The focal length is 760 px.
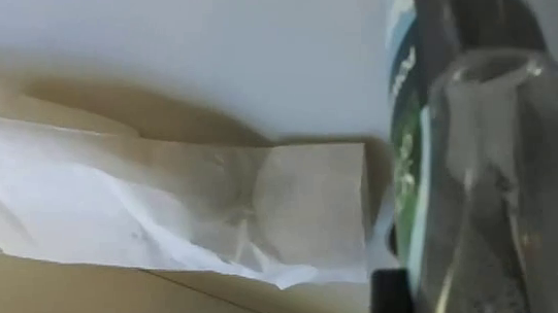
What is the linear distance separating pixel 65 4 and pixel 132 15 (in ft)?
0.098

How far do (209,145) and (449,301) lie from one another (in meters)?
0.228

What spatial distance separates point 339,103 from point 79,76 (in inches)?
4.88

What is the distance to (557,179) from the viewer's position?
14.8cm

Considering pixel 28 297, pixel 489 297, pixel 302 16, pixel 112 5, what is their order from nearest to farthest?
pixel 489 297, pixel 302 16, pixel 112 5, pixel 28 297

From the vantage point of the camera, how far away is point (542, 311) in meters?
0.136

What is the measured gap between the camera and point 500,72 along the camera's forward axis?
16.1 centimetres

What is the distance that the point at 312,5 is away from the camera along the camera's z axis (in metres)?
0.308

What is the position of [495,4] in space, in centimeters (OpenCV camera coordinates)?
(4.9, -3.4, 16.9)

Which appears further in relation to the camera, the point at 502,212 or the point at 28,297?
the point at 28,297

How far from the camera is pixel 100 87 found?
0.373 m

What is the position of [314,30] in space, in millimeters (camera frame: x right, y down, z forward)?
(15, -51, 315)

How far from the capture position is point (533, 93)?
0.157 metres

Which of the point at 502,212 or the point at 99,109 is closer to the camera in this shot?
the point at 502,212

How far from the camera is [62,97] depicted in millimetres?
386

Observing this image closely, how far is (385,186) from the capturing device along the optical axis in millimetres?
361

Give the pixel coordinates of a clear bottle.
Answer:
[522,214]
